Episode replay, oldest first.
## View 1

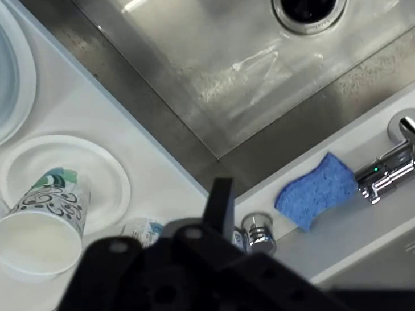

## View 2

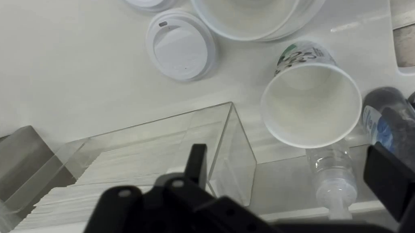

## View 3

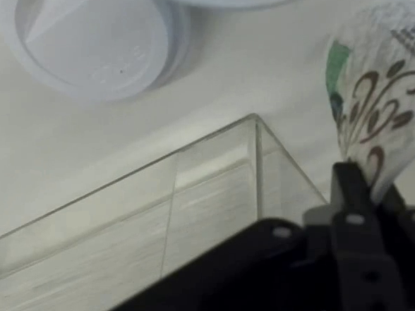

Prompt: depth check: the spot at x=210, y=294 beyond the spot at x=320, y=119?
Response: no

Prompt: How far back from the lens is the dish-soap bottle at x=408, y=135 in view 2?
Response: It's roughly 25.8 cm from the lens.

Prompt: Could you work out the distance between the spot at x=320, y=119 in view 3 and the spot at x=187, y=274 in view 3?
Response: About 20.0 cm.

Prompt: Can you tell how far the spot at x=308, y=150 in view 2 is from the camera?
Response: The spot at x=308, y=150 in view 2 sits about 34.7 cm away.

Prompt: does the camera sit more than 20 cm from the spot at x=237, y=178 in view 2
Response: yes

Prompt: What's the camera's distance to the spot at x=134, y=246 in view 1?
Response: Maybe 11.3 cm.

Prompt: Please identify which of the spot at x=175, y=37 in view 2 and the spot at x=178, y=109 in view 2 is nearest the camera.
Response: The spot at x=175, y=37 in view 2 is closest.

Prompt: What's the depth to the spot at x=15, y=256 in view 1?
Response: 48.9 cm from the camera.

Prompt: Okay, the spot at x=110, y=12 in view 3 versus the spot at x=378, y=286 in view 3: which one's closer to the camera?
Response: The spot at x=378, y=286 in view 3, I think.

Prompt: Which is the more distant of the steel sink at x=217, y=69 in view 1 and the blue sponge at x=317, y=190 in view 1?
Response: The steel sink is the more distant one.

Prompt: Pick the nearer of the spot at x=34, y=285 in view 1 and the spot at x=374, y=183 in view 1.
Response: Pretty sure it's the spot at x=374, y=183 in view 1.

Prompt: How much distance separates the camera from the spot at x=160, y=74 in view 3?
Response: Maybe 25.3 cm.

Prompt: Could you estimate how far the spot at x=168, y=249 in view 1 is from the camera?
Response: The depth is 11.7 cm.

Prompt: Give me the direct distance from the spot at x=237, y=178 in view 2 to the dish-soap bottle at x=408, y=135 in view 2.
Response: Straight line: 18.7 cm.

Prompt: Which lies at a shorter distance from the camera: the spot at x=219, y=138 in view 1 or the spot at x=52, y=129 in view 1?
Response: The spot at x=52, y=129 in view 1 is nearer.

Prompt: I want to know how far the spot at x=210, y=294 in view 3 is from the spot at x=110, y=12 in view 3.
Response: I get 16.7 cm.

